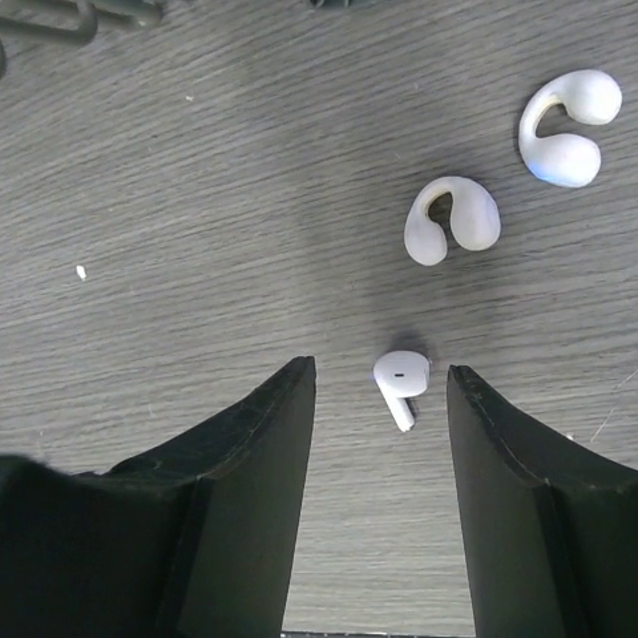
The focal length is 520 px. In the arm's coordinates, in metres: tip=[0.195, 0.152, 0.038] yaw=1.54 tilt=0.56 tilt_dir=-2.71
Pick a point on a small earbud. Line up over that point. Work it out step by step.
Small earbud: at (400, 371)
Going straight down, the gripper lands at: (394, 355)
Error right in the picture ≈ 0.003 m
Error up in the picture ≈ -0.004 m
Picture right, in the arm's axes = (cos(yaw), sin(yaw)) = (cos(1.54), sin(1.54)) = (0.031, 1.000)
Picture up, in the arm's axes = (-sin(yaw), cos(yaw)) = (-1.000, 0.031)
Move = error right × picture right + error up × picture up = 0.003 × (0.031, 1.000) + (-0.004) × (-1.000, 0.031) = (0.004, 0.003) m
Goal = tip + move = (0.195, 0.152) + (0.004, 0.003) = (0.199, 0.155) m
Distance to move = √(0.004² + 0.003²) = 0.005 m
Lined up to begin with (within 0.02 m)? 0.005 < 0.02, so yes
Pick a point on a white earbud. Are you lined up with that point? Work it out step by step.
White earbud: at (565, 160)
Going straight down, the gripper lands at: (394, 355)
Error right in the picture ≈ 0.044 m
Error up in the picture ≈ 0.061 m
Picture right, in the arm's axes = (cos(yaw), sin(yaw)) = (cos(1.54), sin(1.54)) = (0.031, 1.000)
Picture up, in the arm's axes = (-sin(yaw), cos(yaw)) = (-1.000, 0.031)
Move = error right × picture right + error up × picture up = 0.044 × (0.031, 1.000) + 0.061 × (-1.000, 0.031) = (-0.060, 0.046) m
Goal = tip + move = (0.195, 0.152) + (-0.060, 0.046) = (0.135, 0.198) m
Distance to move = √((-0.060)² + 0.046²) = 0.076 m
Lined up (within 0.02 m)? 0.076 ≥ 0.02, so no
